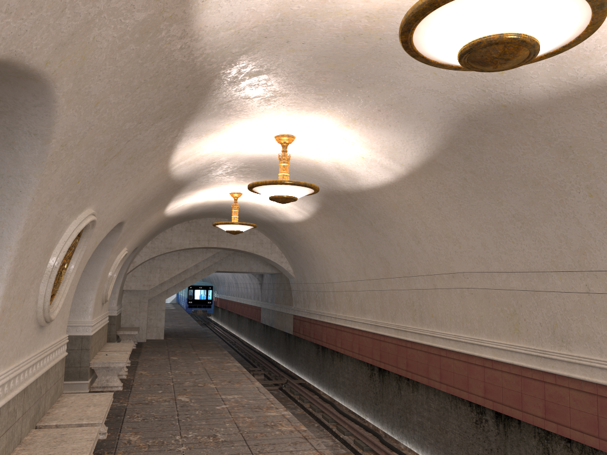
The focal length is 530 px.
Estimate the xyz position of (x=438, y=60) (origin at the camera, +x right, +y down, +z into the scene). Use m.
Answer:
(0.78, -0.96, 3.04)

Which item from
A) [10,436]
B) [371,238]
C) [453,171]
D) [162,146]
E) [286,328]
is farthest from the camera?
[286,328]

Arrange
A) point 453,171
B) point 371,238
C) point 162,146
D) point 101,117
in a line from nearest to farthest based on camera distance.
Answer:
1. point 101,117
2. point 162,146
3. point 453,171
4. point 371,238

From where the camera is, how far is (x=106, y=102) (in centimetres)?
342

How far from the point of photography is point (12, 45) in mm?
2034

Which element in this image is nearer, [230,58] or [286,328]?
[230,58]

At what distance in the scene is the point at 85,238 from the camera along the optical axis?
5661 millimetres

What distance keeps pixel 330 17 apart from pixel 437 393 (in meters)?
6.78

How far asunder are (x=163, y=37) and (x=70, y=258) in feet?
10.6

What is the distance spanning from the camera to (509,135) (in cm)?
531

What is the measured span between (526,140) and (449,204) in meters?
2.06

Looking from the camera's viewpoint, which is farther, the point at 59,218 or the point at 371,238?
the point at 371,238

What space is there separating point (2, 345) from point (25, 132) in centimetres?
174

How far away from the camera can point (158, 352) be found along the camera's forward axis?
14.6m

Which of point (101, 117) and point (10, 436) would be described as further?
point (10, 436)

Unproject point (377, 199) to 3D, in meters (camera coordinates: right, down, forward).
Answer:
(1.24, -0.47, 8.76)

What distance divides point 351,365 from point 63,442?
882 centimetres

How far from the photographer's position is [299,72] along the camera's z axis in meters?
5.09

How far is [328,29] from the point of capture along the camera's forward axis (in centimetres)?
422

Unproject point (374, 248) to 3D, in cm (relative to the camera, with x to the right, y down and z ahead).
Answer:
(140, 41, 1031)

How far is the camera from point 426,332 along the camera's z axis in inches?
355

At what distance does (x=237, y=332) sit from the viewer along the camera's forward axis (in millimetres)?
30179

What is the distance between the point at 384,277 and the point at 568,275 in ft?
15.9
